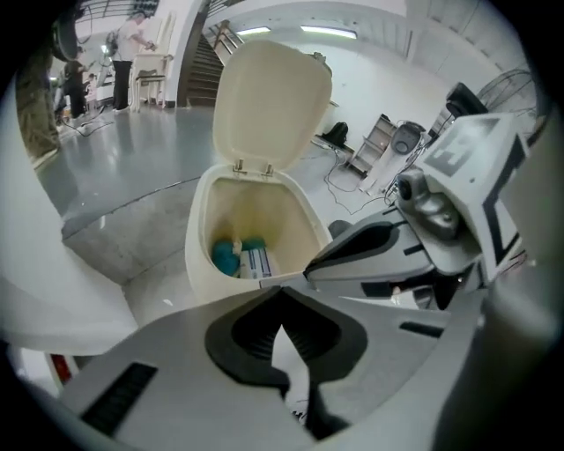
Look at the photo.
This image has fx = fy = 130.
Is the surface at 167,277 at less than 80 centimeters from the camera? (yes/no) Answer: Yes
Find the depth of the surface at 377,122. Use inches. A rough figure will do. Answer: I'd say 75 inches.
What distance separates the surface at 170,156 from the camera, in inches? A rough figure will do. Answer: Depth: 15 inches.
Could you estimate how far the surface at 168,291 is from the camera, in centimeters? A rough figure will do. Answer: Close to 33 centimeters.
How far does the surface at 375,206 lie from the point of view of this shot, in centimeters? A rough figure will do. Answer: Somewhere near 163 centimeters.
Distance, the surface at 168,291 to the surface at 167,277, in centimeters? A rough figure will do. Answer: They're about 5 centimeters apart.
